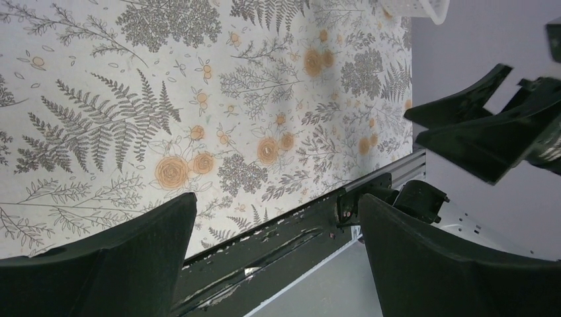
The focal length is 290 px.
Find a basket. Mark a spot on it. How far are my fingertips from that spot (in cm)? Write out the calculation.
Where the fingertips would meet: pixel (277, 197), depth ~ 14.9 cm
Basket: pixel (437, 12), depth ~ 55.0 cm
Forward = object depth - fingertip depth = 55.0 - 14.9 = 40.1 cm
Right of the fingertips ~ 30.7 cm
Down from the fingertips ~ -31.0 cm
Distance = sqrt(forward**2 + right**2 + down**2) = sqrt(40.1**2 + 30.7**2 + (-31.0)**2) = 59.3 cm
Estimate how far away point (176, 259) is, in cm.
12.2
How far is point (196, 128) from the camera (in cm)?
35.1
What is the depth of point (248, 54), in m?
0.390
